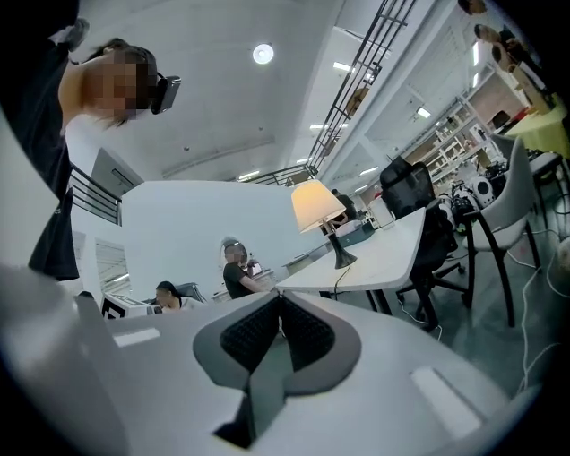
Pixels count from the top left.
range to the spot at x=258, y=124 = 407 centimeters
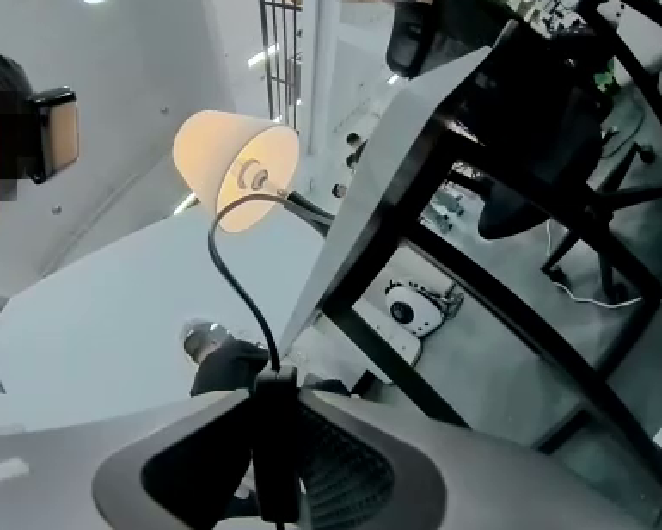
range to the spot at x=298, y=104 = 402 centimeters
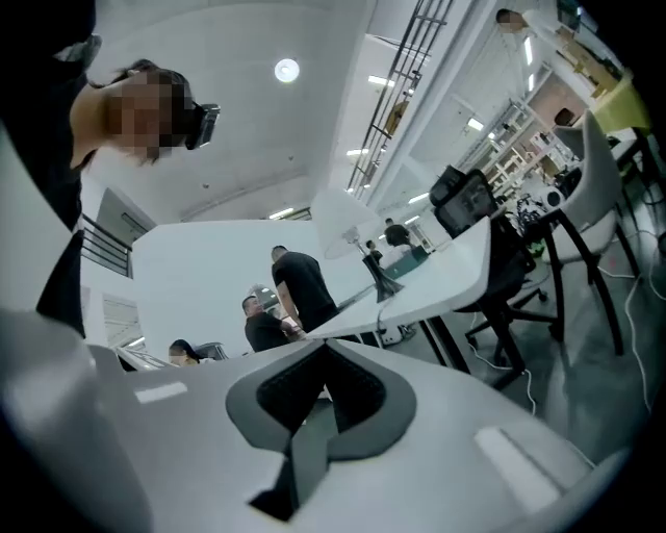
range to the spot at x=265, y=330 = 117 centimeters
